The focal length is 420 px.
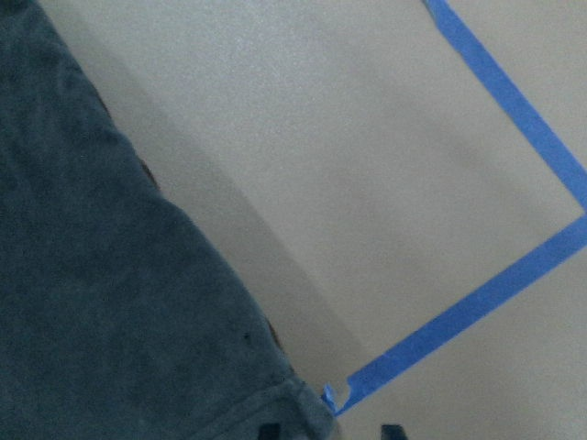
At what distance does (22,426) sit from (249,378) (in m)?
0.10

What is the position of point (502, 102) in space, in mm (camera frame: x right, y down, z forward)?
(84, -47, 172)

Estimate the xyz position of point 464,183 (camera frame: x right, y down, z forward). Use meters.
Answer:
(0.068, -0.014, 0.170)

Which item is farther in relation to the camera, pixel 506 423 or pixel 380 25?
pixel 380 25

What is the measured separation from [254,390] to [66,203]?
10.7cm

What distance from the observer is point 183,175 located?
7.14 inches

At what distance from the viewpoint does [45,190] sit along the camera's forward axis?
0.579ft

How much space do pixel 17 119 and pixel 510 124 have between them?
20.7cm

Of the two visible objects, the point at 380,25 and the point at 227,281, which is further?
the point at 380,25

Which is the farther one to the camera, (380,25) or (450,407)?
(380,25)

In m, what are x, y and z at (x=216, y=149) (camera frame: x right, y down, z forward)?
(-0.033, -0.029, 0.181)

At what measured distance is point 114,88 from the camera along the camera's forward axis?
189 mm

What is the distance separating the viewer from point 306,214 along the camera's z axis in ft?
0.57

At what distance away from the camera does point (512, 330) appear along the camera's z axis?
0.16m

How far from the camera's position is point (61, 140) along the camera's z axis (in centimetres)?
17.6

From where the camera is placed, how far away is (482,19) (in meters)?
0.18

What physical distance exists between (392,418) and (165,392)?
8.7 cm

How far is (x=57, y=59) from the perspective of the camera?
180 millimetres

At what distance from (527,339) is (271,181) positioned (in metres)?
0.12

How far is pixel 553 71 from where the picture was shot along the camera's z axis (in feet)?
0.56

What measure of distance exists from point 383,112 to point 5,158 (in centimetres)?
16.3
